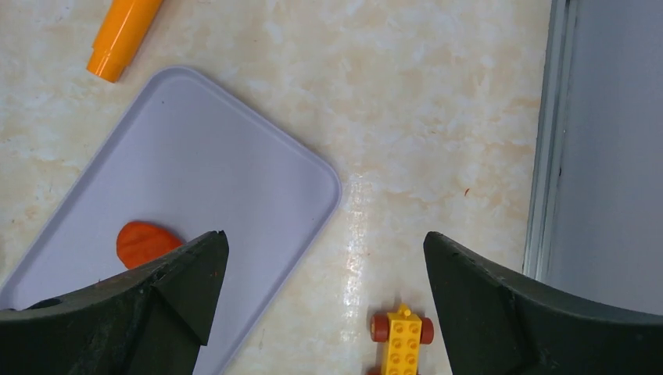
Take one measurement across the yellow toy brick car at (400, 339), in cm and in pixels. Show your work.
Physical size ≈ 6.3 cm
Endpoints: (372, 338), (431, 342)
Size in pixels = √((431 - 372)² + (342 - 338)²) = 59 px
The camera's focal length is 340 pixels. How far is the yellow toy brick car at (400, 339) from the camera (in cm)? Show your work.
Distance = focal length × physical size / size in pixels = 340 × 6.3 / 59 = 36.3 cm
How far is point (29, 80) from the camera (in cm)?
32.2
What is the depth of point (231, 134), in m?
0.341
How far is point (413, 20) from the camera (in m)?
0.354
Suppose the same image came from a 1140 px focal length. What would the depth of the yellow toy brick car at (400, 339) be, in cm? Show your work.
Distance = focal length × physical size / size in pixels = 1140 × 6.3 / 59 = 121.7 cm
